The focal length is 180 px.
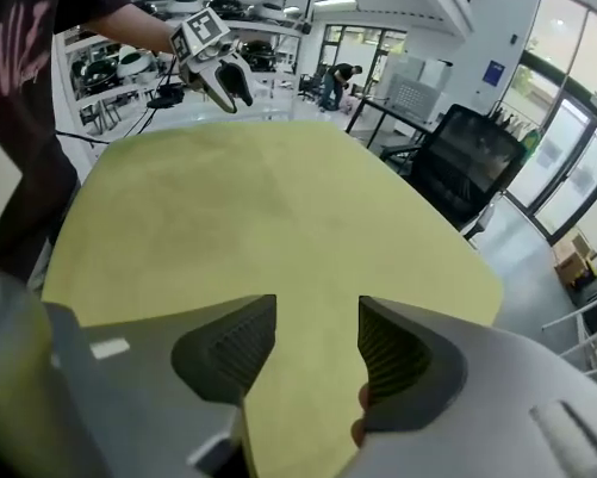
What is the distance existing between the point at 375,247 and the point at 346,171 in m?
0.197

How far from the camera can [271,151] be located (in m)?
0.379

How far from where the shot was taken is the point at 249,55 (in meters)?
1.082

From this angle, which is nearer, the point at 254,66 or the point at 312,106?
the point at 254,66

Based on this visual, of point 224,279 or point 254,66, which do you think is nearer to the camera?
point 224,279

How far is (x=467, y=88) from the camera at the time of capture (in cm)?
168.7

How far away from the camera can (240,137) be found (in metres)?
0.408

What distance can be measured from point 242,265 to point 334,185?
22.2 centimetres

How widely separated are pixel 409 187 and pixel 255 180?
0.335 meters

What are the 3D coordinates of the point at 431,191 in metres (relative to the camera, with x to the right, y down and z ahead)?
(0.786, -0.261, 0.873)

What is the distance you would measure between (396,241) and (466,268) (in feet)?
0.471

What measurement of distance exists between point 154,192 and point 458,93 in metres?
4.326

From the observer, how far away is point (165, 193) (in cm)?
26.7

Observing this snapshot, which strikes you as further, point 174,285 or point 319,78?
point 319,78

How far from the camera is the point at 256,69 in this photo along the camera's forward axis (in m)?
1.174

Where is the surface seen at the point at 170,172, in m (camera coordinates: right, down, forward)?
(-0.250, -0.119, 0.301)

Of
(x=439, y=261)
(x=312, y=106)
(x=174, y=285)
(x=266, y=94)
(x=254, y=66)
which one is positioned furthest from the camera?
(x=312, y=106)

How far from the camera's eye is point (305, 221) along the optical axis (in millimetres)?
268

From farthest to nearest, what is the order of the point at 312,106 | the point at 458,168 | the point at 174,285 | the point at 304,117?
the point at 312,106
the point at 304,117
the point at 458,168
the point at 174,285

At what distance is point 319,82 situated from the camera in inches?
154.08

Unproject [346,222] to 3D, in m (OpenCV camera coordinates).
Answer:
(0.074, -0.025, 0.275)

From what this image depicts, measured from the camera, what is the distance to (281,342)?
0.556ft

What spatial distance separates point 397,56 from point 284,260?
4.505 metres
